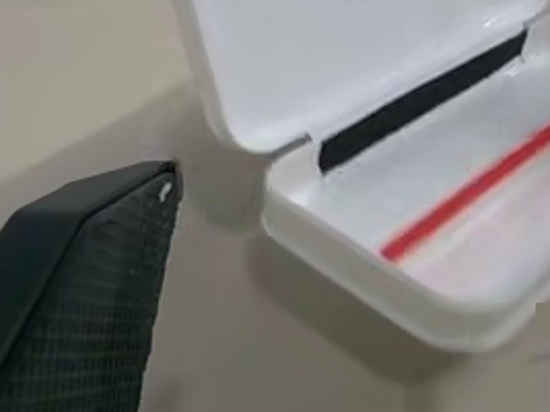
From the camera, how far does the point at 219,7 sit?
10.20 inches

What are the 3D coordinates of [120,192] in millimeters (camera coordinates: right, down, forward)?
(-16, -2, 90)

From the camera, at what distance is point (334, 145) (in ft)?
0.974

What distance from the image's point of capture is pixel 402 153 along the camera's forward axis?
31.7 centimetres

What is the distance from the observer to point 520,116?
331 mm

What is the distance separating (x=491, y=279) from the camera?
0.270 meters

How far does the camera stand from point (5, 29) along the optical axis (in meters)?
0.504

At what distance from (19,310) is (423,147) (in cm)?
26.4

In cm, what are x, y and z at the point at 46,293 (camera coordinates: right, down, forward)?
(-1.8, 0.7, 7.1)

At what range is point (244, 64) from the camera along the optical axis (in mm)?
270

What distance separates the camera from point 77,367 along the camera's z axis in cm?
7.6

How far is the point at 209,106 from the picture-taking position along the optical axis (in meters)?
0.268

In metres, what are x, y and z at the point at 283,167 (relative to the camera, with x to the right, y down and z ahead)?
(0.003, -0.013, 0.280)
